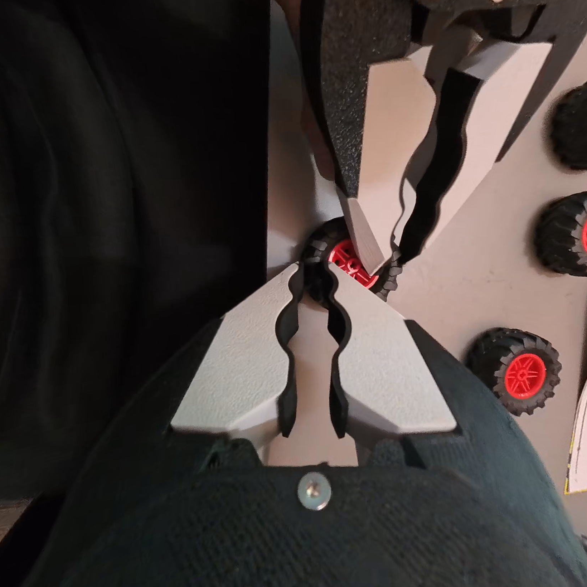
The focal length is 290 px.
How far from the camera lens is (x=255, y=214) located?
7.08 inches

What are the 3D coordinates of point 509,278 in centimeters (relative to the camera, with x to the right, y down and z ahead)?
(15.3, -1.1, 19.2)

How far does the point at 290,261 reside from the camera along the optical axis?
0.564 feet

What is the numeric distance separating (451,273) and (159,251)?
0.631 ft

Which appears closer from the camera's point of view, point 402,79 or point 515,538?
point 515,538

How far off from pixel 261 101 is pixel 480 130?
0.401 ft

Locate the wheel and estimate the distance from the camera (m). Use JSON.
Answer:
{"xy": [349, 262], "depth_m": 0.154}

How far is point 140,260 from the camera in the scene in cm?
19.2

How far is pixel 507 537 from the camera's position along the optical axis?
0.140ft

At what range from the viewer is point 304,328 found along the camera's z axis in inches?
7.03

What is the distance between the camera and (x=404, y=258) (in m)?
0.152

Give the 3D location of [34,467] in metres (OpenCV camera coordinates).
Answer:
(-0.138, 0.093, 0.167)

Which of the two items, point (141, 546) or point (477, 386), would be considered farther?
point (477, 386)

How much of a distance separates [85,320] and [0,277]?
4.3 centimetres

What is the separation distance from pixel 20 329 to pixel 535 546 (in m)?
0.206

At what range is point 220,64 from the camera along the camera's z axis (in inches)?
6.85

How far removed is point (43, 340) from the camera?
162 mm

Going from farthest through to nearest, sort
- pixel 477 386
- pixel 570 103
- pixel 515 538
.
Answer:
pixel 570 103 → pixel 477 386 → pixel 515 538
